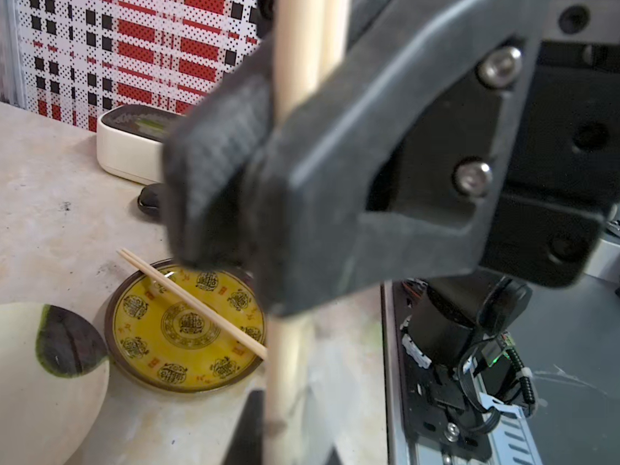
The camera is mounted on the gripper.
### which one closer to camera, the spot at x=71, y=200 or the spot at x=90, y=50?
The spot at x=71, y=200

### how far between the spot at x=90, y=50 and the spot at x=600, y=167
Around 745 mm

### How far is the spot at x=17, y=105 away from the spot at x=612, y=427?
Around 973 mm

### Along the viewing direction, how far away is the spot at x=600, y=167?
Around 90 mm

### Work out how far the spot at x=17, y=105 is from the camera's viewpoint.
Around 649 mm

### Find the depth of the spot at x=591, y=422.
Around 401 mm

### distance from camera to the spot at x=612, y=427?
Around 404 mm

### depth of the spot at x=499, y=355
Around 422 mm

